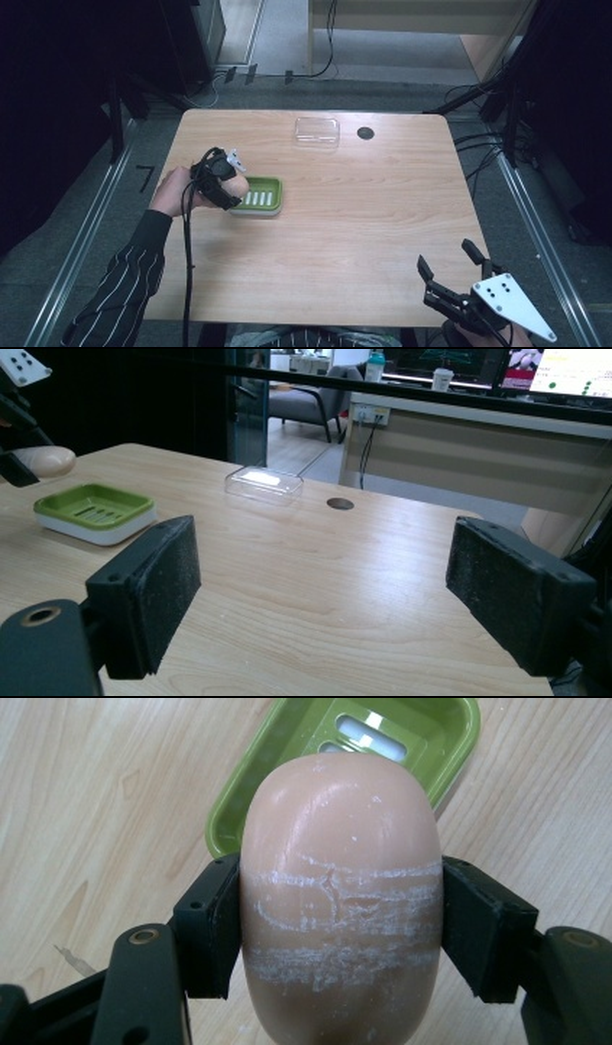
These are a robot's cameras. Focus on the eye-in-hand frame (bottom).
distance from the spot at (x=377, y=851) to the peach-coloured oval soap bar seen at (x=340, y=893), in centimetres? 1.2 centimetres
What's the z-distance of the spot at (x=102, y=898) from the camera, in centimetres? 20.9 centimetres
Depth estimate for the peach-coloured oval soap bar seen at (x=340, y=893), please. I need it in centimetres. 6.8 centimetres
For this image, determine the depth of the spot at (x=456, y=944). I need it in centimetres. 7.6 centimetres
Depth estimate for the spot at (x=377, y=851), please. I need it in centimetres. 6.8 centimetres
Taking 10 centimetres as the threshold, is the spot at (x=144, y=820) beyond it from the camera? yep
